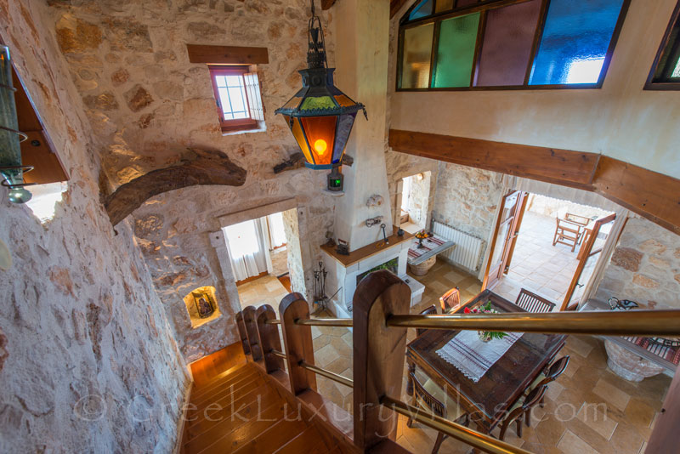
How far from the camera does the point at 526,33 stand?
2.64m

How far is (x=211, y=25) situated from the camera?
9.02 ft

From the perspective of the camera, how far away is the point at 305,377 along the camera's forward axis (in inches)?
66.2

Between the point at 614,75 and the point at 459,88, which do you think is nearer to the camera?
the point at 614,75

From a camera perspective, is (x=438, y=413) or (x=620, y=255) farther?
(x=620, y=255)

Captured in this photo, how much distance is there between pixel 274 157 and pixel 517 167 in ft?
8.77

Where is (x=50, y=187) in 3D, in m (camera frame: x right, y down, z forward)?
(-1.37, -0.19, 1.35)

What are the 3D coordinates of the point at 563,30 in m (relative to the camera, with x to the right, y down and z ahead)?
(1.91, -1.68, 2.44)

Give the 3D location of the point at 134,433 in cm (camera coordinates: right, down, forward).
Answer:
(-107, 108, 149)

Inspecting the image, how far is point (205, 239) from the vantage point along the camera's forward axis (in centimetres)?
340

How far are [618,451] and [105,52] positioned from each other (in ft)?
20.3

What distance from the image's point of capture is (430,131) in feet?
11.9

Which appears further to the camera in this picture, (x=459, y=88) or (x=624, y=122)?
(x=459, y=88)

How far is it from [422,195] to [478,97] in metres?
3.13

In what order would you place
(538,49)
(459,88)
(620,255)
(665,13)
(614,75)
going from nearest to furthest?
(665,13) → (614,75) → (538,49) → (459,88) → (620,255)

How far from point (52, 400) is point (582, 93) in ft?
12.1

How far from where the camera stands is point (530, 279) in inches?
223

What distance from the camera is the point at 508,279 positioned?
5637 mm

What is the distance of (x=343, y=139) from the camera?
171 cm

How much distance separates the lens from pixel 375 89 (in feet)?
11.5

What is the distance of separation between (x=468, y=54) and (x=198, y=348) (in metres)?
4.82

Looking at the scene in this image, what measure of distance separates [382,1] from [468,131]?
5.73ft

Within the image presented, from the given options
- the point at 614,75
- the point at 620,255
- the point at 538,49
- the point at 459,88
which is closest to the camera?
the point at 614,75
